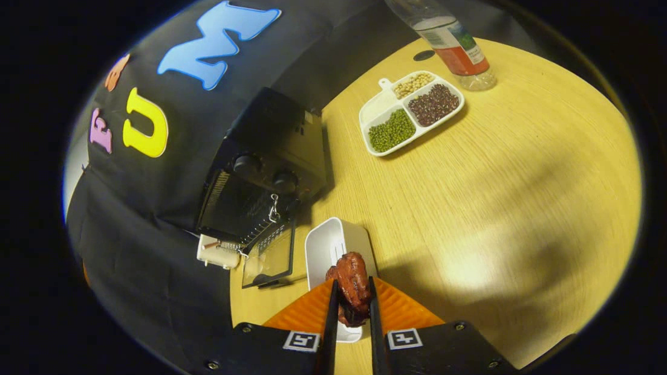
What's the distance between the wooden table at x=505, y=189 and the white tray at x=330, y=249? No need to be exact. About 0.21 meters apart.
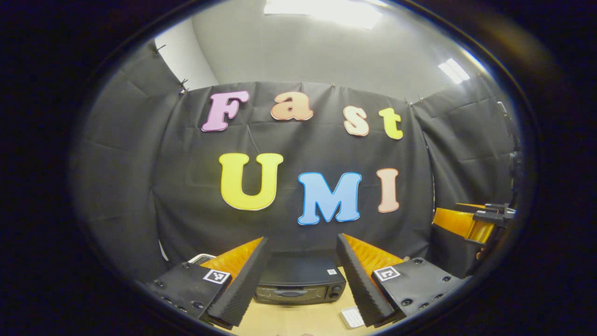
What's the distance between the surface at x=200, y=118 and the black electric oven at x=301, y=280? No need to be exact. About 1.13 meters apart.
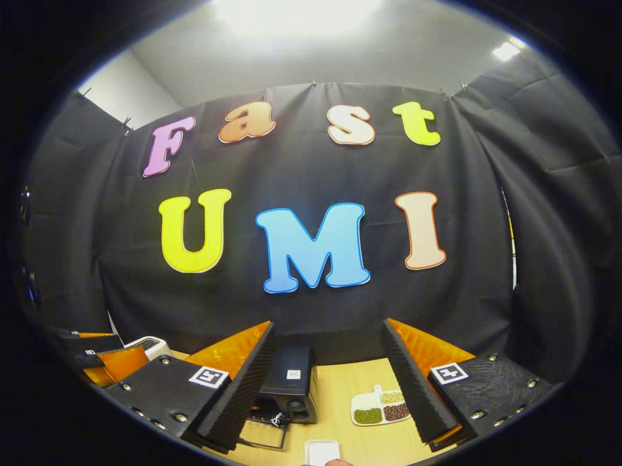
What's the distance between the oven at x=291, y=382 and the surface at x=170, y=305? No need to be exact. About 0.56 meters apart.
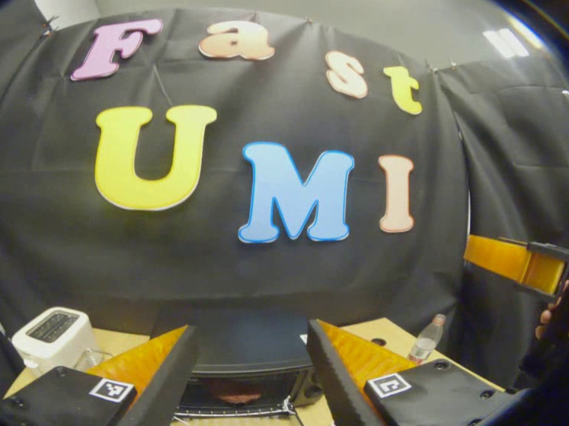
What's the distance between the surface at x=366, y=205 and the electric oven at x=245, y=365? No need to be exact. About 0.66 meters apart.
